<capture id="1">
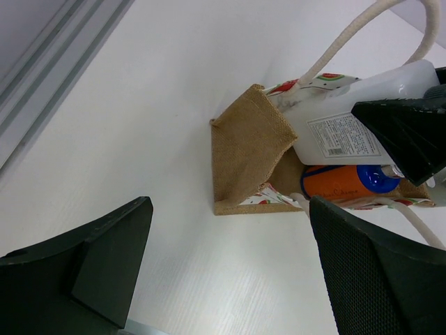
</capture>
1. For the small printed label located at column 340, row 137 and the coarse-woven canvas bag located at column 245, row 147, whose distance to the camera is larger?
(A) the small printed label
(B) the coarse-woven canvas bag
(B) the coarse-woven canvas bag
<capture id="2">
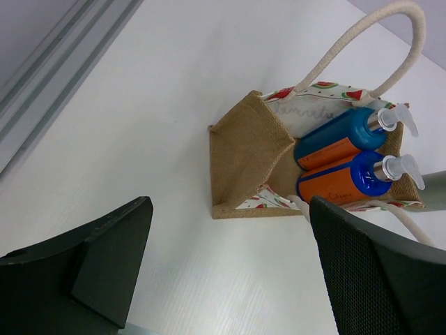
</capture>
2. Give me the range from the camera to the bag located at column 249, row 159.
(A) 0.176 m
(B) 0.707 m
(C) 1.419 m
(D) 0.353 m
(D) 0.353 m
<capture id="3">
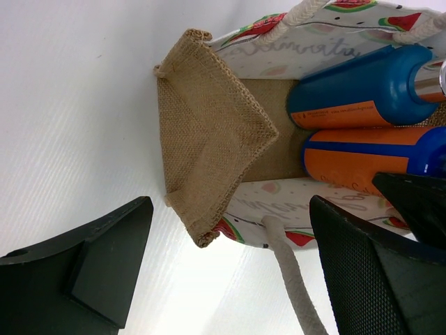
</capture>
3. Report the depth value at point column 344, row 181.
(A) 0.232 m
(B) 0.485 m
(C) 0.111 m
(A) 0.232 m
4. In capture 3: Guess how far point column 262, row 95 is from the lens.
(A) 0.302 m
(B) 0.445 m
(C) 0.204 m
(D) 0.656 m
(A) 0.302 m
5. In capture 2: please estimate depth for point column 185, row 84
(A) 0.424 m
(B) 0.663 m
(A) 0.424 m
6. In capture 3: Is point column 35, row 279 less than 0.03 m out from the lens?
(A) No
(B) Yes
(A) No
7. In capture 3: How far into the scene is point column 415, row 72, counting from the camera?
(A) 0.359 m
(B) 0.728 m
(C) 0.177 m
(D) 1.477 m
(C) 0.177 m
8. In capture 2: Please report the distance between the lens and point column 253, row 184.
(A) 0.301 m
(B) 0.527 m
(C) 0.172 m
(A) 0.301 m
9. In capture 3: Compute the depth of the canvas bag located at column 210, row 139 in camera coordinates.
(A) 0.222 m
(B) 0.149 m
(A) 0.222 m
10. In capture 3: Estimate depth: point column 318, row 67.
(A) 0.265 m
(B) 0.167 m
(A) 0.265 m
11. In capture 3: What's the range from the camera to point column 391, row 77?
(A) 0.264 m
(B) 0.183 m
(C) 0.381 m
(B) 0.183 m
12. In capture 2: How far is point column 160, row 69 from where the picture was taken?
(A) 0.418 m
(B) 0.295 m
(A) 0.418 m
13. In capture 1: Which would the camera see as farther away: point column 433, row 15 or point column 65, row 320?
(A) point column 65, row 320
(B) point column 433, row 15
(B) point column 433, row 15
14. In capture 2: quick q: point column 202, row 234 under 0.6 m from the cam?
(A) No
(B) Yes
(B) Yes
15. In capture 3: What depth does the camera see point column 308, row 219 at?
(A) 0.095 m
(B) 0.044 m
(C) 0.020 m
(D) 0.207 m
(D) 0.207 m
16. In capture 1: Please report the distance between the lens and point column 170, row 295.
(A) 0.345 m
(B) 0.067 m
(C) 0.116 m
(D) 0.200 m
(A) 0.345 m
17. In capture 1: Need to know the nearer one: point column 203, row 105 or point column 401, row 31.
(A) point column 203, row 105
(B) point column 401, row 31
(A) point column 203, row 105
